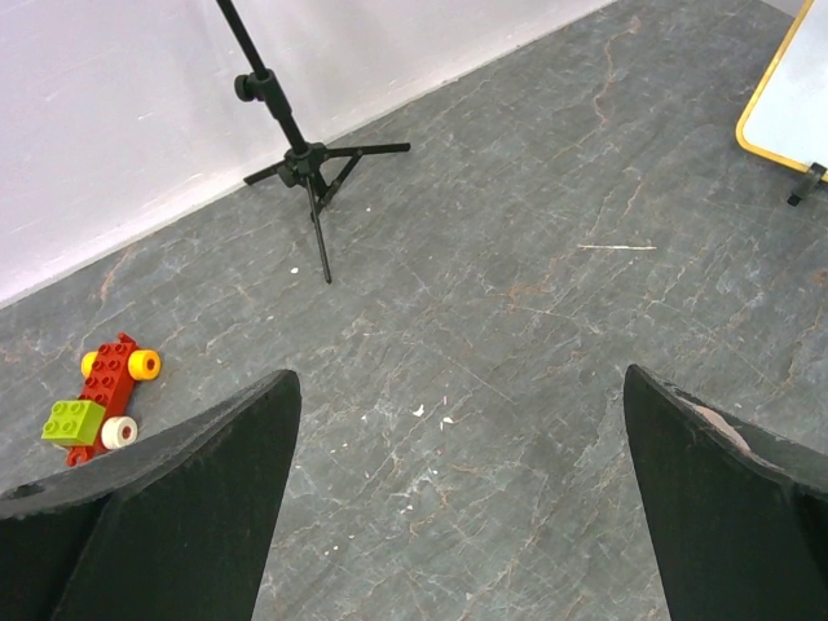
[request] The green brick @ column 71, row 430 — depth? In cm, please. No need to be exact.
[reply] around 44 centimeters
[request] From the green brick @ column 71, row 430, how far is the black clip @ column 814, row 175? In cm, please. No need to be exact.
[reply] around 65 centimeters
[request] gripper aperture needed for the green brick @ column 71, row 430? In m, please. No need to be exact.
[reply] around 0.04 meters
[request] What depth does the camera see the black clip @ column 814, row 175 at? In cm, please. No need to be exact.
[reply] around 48 centimeters
